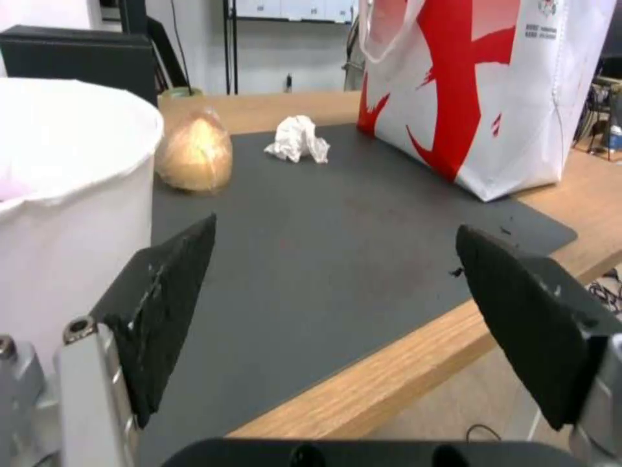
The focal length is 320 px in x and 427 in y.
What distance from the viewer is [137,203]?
19.6 centimetres

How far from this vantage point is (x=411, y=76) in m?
0.437

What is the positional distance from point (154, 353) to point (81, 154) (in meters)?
0.265

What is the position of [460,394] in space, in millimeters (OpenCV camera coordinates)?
(576, 462, 1203)

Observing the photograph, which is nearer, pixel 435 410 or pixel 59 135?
pixel 59 135

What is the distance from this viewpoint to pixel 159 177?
388 millimetres

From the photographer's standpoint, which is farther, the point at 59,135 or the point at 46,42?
the point at 46,42

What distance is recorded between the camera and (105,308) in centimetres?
7.9

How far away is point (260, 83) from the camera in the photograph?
119.08 inches

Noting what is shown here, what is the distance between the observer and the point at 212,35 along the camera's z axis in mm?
2616

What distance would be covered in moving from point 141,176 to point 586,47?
53.0 centimetres

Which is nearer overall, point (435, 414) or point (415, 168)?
point (415, 168)

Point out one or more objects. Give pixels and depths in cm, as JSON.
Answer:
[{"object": "crumpled tissue", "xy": [296, 139], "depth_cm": 45.5}, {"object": "beige ball", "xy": [194, 152], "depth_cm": 35.0}, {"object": "red-and-white takeout bag", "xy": [493, 84], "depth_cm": 37.3}]

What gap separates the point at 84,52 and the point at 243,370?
476mm

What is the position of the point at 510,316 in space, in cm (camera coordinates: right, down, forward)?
(6.2, 1.9, 9.8)

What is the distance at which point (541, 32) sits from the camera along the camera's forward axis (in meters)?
0.370

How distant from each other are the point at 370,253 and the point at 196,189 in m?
0.199

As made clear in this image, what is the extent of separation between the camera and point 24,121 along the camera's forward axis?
268mm
